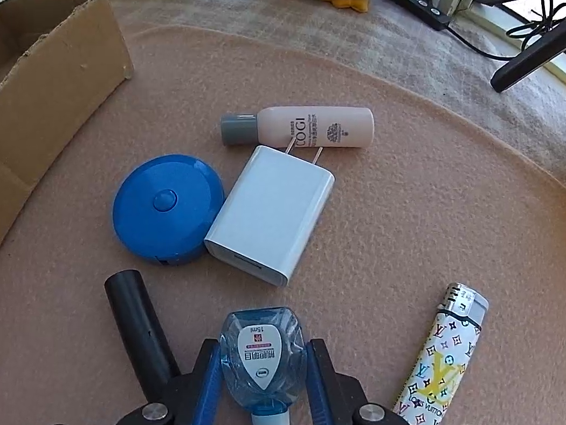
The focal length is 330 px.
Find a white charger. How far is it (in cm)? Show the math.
Pixel: (275, 220)
Edge pixels: (234, 186), (315, 224)
Size in the image = √((315 − 234)² + (224 − 186)²) = 89 px
True size ≈ 3.4 cm
Distance from the camera = focal length × true size / size in the image = 330 × 3.4 / 89 = 12.6 cm
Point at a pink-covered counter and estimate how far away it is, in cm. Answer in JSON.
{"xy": [450, 190], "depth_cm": 15.1}
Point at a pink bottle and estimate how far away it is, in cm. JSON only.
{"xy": [304, 128], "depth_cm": 14.1}
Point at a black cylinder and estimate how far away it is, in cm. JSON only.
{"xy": [140, 328], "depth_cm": 11.7}
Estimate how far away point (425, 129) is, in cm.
16.3
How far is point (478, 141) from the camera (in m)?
0.16
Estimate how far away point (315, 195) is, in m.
0.12
